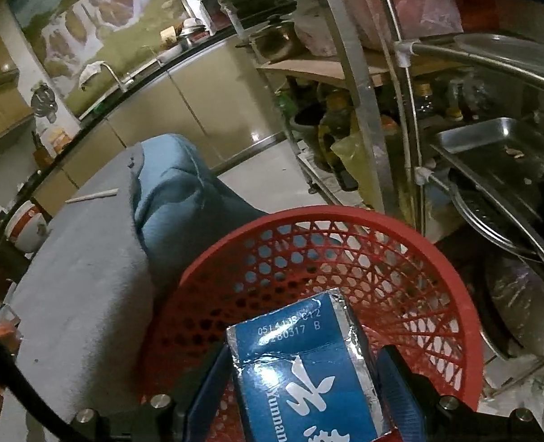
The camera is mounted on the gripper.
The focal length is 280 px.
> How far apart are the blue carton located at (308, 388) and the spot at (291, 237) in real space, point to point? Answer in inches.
6.4 in.
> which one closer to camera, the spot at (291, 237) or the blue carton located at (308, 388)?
The blue carton located at (308, 388).
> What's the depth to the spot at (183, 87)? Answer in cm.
132.1 cm.
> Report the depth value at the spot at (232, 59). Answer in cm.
130.1 cm.
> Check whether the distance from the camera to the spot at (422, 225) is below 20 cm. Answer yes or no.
No.
